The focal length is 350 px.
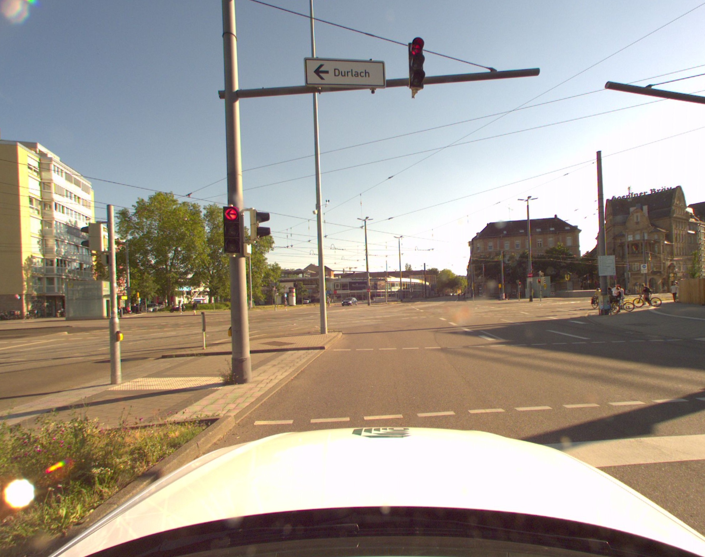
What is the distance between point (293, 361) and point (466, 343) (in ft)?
19.1

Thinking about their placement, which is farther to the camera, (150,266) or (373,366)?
(150,266)

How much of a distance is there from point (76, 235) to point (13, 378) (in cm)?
6402

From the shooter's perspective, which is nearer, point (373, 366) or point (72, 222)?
point (373, 366)

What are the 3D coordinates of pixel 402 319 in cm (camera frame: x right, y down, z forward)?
(319, 253, 2121)

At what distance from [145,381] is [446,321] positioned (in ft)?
51.2

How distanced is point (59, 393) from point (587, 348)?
12446 mm

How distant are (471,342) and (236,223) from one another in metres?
8.38

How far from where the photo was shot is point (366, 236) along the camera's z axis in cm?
5559

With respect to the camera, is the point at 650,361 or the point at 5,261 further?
the point at 5,261

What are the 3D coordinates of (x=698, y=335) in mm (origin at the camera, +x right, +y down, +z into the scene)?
(12275, 1961, 11370)

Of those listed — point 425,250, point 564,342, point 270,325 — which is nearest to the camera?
point 564,342

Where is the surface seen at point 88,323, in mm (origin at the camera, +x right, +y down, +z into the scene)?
(-22976, 3958, 32002)

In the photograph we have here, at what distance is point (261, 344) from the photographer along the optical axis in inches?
442

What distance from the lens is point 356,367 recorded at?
25.1 ft

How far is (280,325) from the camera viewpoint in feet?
67.6

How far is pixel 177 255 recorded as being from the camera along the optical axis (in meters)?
64.2

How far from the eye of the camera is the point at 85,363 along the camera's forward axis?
9.87 meters

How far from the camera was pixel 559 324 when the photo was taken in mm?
16873

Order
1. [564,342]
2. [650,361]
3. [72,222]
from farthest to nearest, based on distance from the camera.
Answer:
[72,222] → [564,342] → [650,361]

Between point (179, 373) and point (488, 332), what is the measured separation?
1147cm

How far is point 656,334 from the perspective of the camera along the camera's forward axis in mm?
12181

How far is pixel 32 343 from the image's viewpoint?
15.9m
